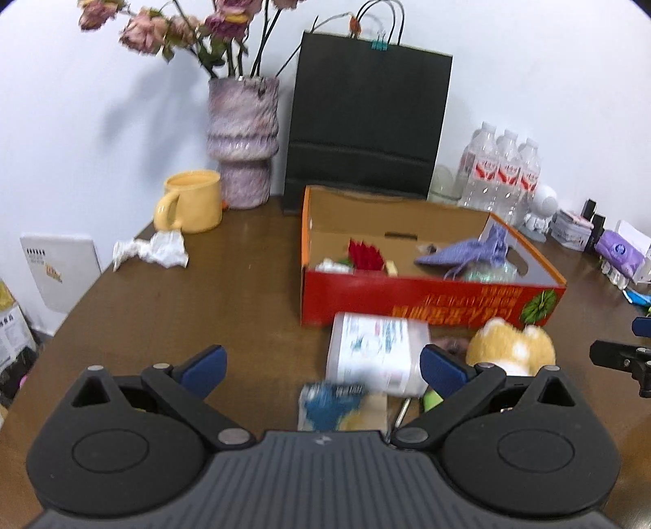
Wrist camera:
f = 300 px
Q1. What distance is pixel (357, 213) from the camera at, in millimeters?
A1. 477 mm.

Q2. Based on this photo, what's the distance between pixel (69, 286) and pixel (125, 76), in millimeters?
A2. 721 mm.

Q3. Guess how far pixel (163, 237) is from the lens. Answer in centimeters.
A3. 39.2 cm.

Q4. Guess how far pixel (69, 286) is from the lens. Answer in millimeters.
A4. 779 mm.

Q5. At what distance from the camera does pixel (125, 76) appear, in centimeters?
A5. 47.1 cm.

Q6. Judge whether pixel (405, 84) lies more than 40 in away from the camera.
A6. No.

